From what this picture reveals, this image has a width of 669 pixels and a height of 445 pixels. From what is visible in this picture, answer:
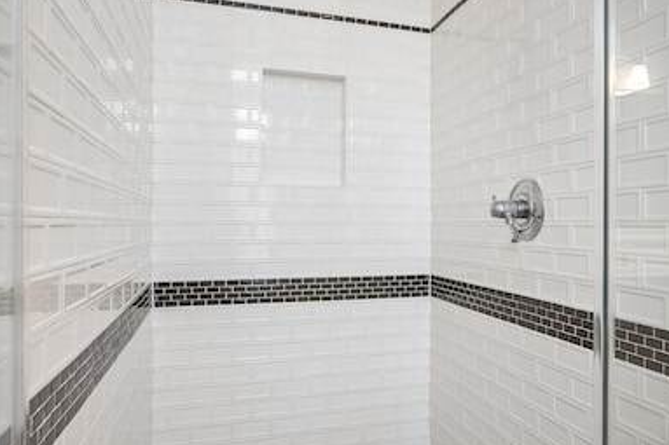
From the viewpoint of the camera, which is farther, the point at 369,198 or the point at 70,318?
the point at 369,198

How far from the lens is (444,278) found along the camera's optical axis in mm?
2248

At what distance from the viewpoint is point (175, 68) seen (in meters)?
2.14

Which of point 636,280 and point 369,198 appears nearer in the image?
point 636,280

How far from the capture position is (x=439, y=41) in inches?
90.3

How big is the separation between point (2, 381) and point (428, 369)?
1.98 m

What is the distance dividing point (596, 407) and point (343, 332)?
56.8 inches

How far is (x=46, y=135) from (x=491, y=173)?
1.42 m

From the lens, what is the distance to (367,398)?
2315 mm

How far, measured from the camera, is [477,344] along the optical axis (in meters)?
1.94

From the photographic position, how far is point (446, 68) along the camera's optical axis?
7.28 feet

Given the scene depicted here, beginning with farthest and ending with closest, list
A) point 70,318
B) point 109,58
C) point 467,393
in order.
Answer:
point 467,393 > point 109,58 > point 70,318

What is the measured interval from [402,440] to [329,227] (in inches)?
40.8

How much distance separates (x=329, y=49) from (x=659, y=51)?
5.22 feet

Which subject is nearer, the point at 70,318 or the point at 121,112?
the point at 70,318

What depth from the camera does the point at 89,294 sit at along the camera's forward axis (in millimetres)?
1127

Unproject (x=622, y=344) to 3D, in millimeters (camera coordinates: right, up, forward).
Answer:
(522, -221, 881)

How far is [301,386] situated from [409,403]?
1.70 feet

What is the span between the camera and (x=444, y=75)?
2236 mm

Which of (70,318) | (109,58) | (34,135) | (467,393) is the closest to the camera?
(34,135)

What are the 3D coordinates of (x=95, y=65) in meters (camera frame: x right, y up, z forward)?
(-0.51, 0.34, 1.18)

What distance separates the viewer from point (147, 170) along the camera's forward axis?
2.00 metres

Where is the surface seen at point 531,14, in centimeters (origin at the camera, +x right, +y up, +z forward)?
(63, 66, 159)
